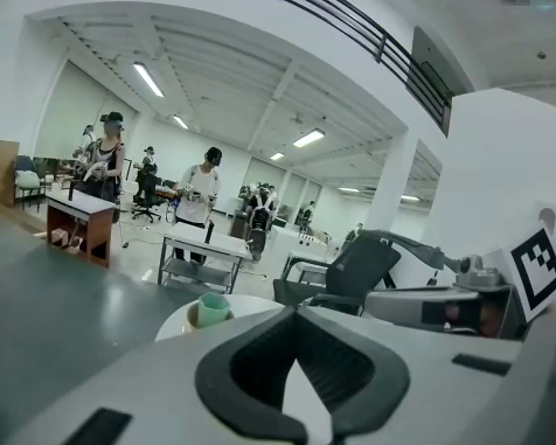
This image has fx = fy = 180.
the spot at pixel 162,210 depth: 4.3 m.
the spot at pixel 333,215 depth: 5.2 m.
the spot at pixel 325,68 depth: 1.3 m.
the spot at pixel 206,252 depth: 1.5 m.
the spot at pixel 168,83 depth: 2.8 m.
